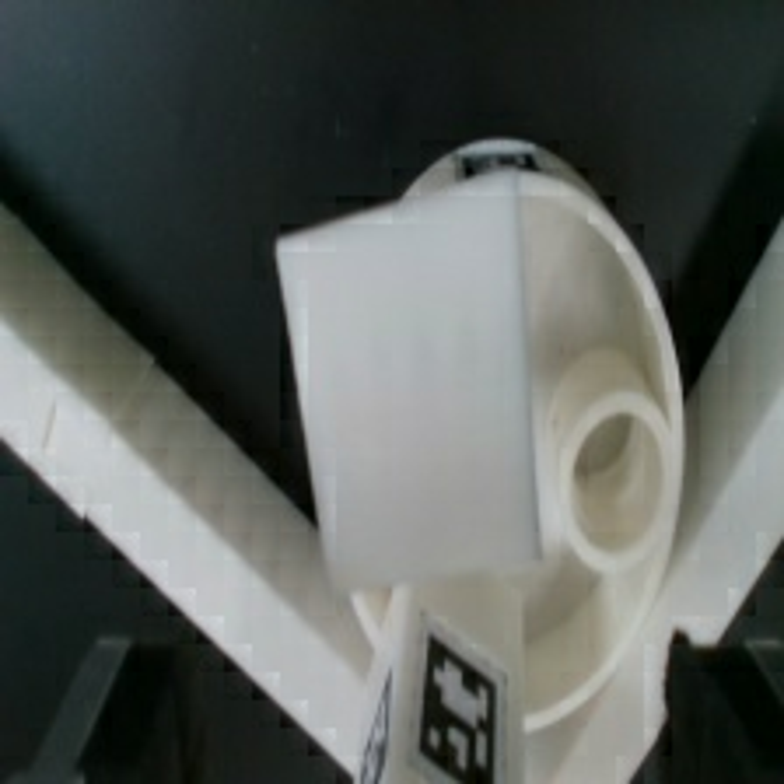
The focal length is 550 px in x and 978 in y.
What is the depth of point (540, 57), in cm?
16.2
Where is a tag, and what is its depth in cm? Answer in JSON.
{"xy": [456, 701], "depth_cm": 13.8}
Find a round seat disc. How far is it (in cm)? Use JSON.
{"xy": [624, 334], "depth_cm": 16.2}
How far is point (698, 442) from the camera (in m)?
0.167
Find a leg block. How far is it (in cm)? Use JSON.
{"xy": [421, 369], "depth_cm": 8.1}
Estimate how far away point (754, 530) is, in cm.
15.7
